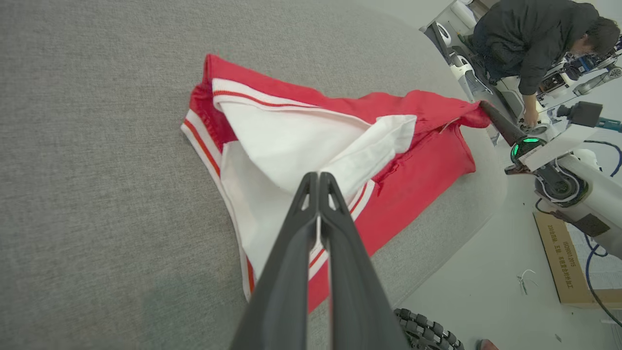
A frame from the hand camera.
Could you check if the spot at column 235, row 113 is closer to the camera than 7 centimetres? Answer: no
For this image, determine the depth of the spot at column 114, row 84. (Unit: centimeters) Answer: 16.4 centimetres
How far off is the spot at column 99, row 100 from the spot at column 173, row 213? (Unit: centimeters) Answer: 9.2 centimetres
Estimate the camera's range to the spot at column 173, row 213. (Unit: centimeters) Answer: 15.7 centimetres
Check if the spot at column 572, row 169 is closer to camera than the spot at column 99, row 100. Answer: no
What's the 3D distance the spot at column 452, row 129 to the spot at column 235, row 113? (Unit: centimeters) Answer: 37.1 centimetres
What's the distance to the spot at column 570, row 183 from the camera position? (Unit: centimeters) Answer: 30.1 centimetres
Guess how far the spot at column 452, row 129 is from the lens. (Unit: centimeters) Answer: 39.1 centimetres
